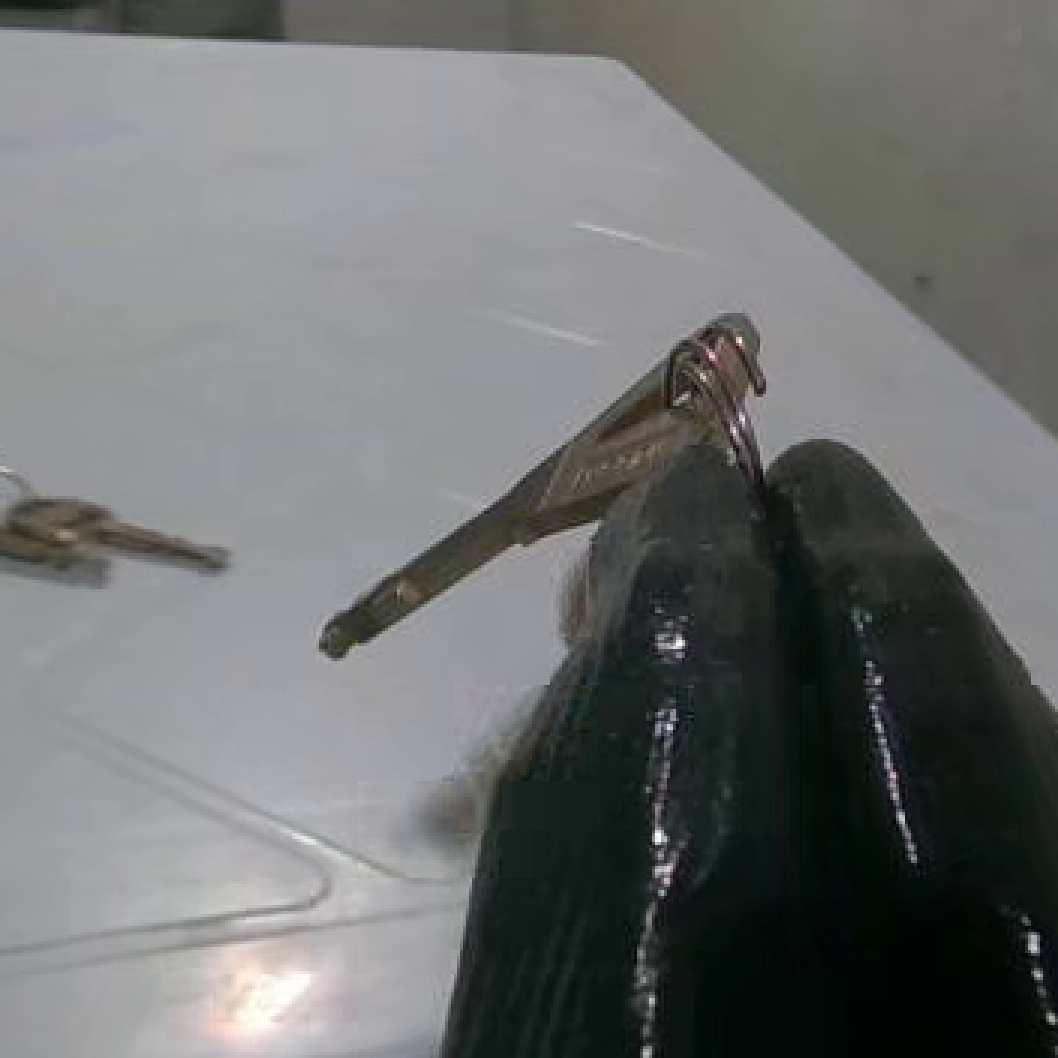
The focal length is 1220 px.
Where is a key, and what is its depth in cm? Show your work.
Location: (67, 521)
Edge pixels: (9, 510), (230, 555)
Size in pixels = √((230 - 9)² + (555 - 510)²) = 226 px
Real size ≈ 5.6 cm
Distance from the camera = focal length × real size / size in pixels = 1220 × 5.6 / 226 = 30.2 cm
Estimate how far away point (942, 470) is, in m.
0.367
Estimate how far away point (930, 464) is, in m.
0.370
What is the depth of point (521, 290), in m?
0.462
